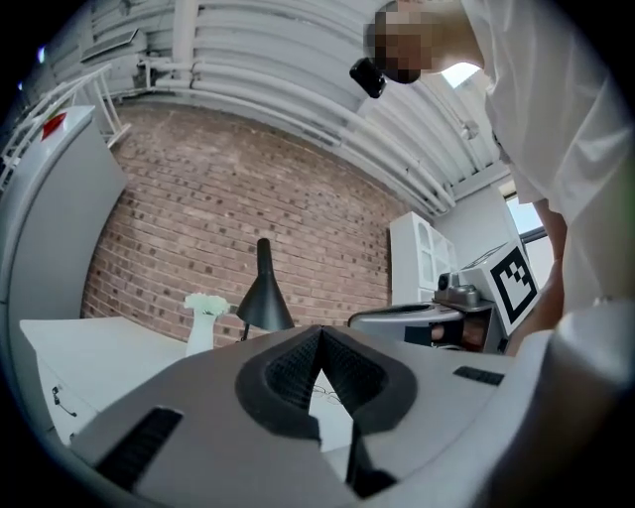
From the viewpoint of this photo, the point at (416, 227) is 115.0 cm away.
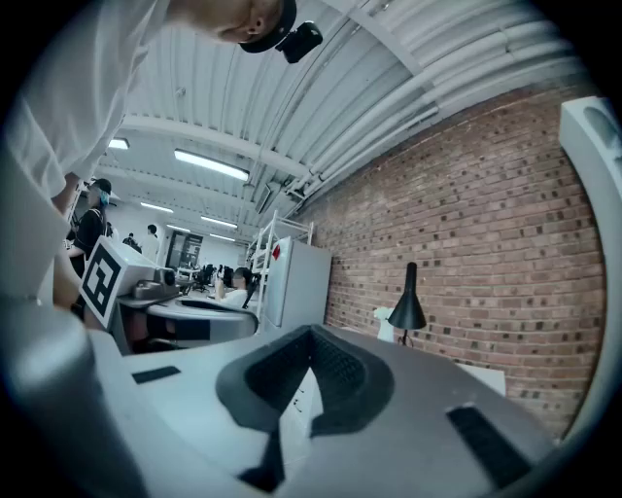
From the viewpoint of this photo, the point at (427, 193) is 91.4 cm away.
